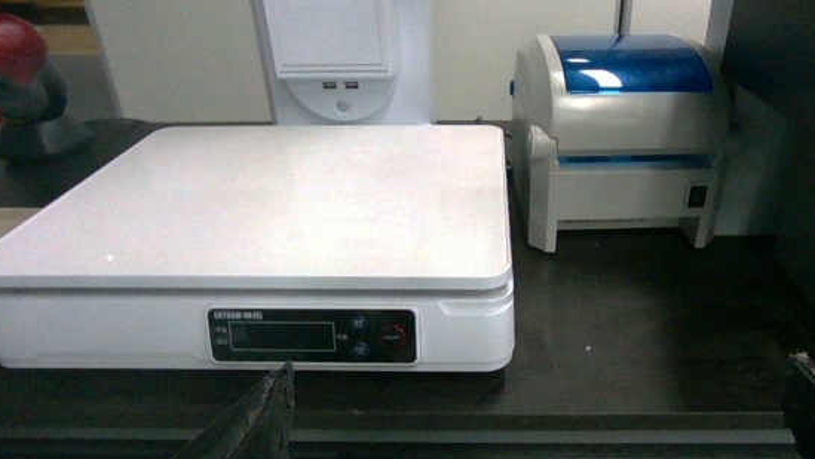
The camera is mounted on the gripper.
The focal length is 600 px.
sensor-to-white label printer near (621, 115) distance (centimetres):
49.6
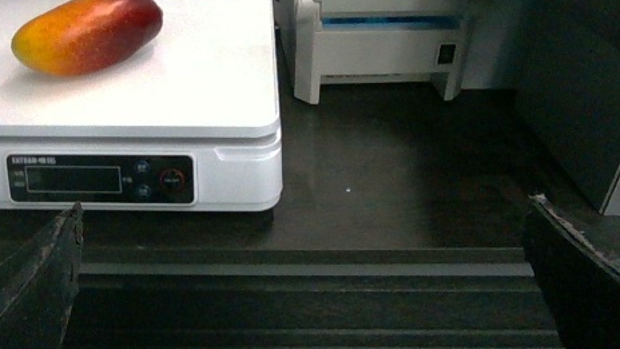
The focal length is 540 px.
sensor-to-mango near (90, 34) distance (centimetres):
40.4
